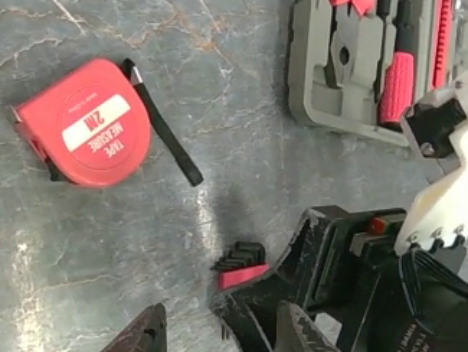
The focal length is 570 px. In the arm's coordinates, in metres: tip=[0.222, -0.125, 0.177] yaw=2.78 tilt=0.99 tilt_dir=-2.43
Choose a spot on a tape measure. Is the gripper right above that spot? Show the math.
Tape measure: pixel (85, 126)
Going straight down, the gripper lands at: (23, 272)
Offset right in the image ≈ 0.024 m
Offset up in the image ≈ 0.072 m
Image right, in the arm's axes = (cos(yaw), sin(yaw)) = (cos(2.78), sin(2.78)) = (-0.935, 0.354)
Image up, in the arm's axes = (-sin(yaw), cos(yaw)) = (-0.354, -0.935)
Move = offset right × image right + offset up × image up = 0.024 × (-0.935, 0.354) + 0.072 × (-0.354, -0.935) = (-0.048, -0.059) m
Target = tip + move = (0.222, -0.125) + (-0.048, -0.059) = (0.174, -0.184) m
Length of the move = √((-0.048)² + (-0.059)²) = 0.076 m
Lined up (within 0.02 m)? 0.076 ≥ 0.02, so no
